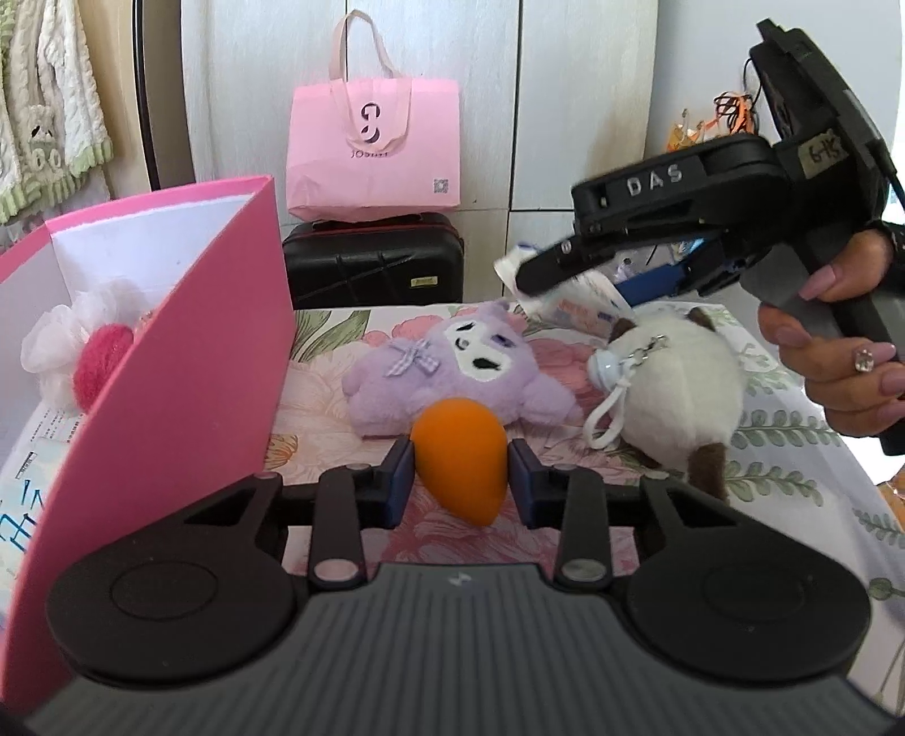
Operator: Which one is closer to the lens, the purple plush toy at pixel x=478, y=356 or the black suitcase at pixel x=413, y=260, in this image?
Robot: The purple plush toy.
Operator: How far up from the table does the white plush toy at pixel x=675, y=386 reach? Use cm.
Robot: 7 centimetres.
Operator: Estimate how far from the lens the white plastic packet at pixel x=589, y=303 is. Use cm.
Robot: 22 centimetres.
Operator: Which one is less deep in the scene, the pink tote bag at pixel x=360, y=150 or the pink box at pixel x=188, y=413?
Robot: The pink box.
